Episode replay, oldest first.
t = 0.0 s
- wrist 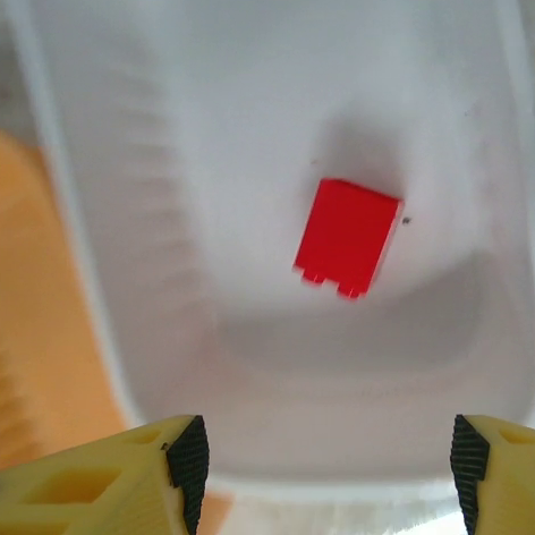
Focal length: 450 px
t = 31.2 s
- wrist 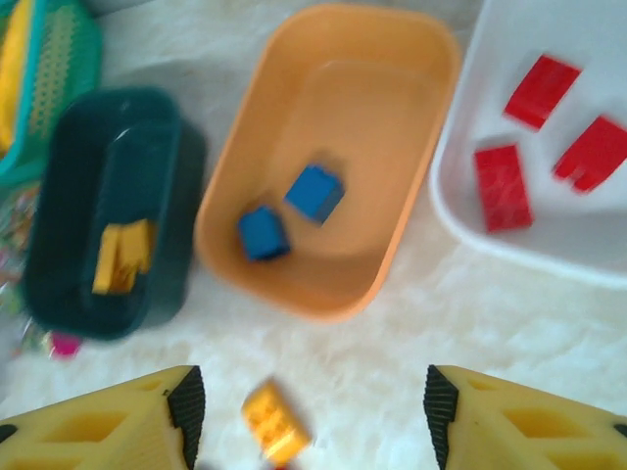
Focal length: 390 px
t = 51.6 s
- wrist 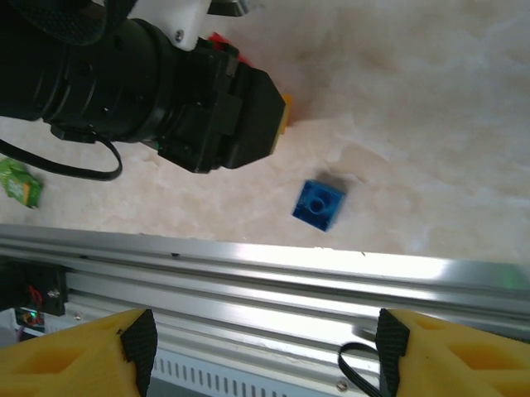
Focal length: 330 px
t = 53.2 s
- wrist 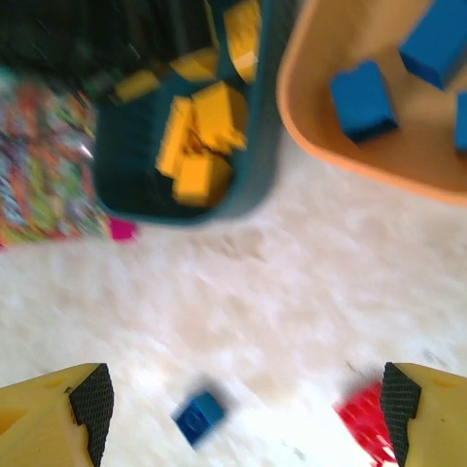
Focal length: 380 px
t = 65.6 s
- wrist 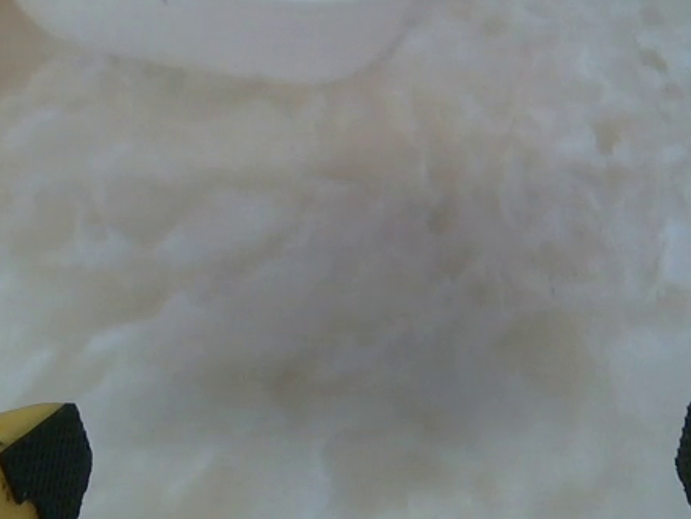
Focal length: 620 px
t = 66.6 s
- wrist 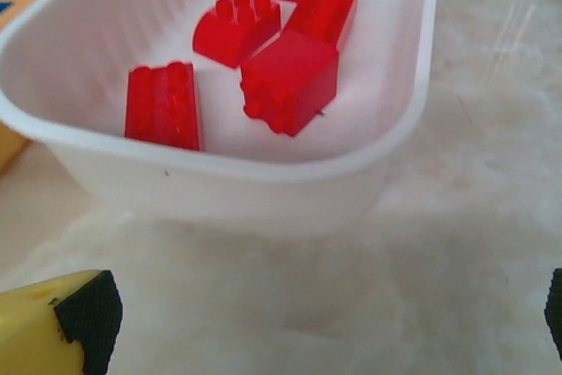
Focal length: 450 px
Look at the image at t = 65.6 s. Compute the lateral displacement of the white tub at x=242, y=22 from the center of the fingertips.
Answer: 4.2 cm to the left, approximately.
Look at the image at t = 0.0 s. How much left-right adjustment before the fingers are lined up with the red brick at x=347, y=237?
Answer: Roughly 0.7 cm to the right.
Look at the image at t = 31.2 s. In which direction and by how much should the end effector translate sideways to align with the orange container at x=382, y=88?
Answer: Roughly 6.4 cm to the right for the orange container at x=382, y=88.
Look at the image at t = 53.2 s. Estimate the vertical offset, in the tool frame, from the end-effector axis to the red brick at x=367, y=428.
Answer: You need 14.5 cm down.
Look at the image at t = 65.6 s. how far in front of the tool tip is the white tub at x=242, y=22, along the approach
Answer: Approx. 11.8 cm.
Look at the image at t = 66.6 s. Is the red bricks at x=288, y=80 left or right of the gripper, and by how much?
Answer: 2.1 cm to the left or so.
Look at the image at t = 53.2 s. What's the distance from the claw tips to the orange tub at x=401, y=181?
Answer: 14.7 cm from the fingertips.
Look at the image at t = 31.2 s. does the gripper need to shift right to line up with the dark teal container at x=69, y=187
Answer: no
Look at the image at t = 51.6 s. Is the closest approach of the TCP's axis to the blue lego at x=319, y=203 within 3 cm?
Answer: no
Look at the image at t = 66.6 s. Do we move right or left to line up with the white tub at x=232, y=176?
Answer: Looks like left.
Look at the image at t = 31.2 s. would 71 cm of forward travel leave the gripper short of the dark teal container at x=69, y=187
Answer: no
